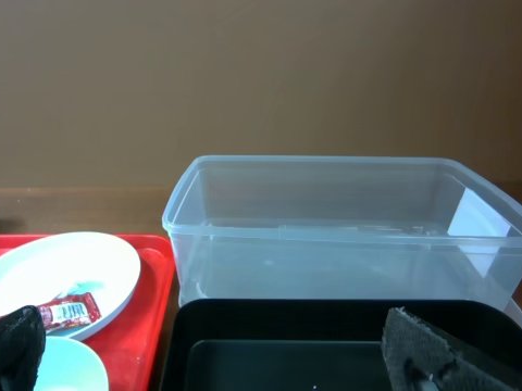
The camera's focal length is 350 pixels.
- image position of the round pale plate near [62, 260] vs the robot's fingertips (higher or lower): higher
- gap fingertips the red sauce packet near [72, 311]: 0.288 m
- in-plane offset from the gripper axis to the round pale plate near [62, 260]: left: 0.186 m, down: 0.180 m
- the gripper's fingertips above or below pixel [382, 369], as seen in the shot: above
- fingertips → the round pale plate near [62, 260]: 0.385 m
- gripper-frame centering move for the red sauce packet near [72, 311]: left: 0.136 m, down: 0.171 m
